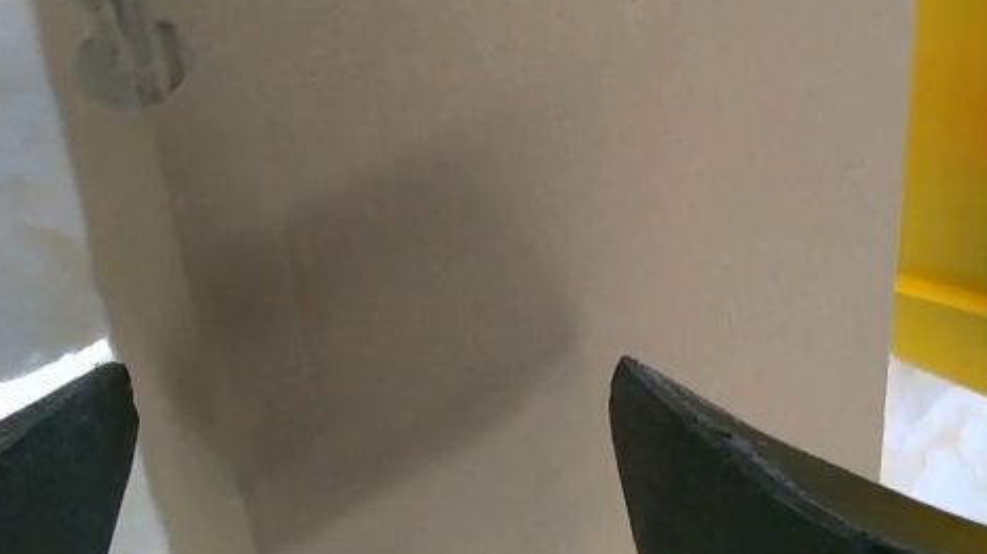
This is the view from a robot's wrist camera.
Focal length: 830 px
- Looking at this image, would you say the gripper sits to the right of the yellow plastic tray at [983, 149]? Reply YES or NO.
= NO
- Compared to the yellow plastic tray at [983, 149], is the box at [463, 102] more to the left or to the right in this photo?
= left
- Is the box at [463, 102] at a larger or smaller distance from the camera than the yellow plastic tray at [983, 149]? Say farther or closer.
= closer
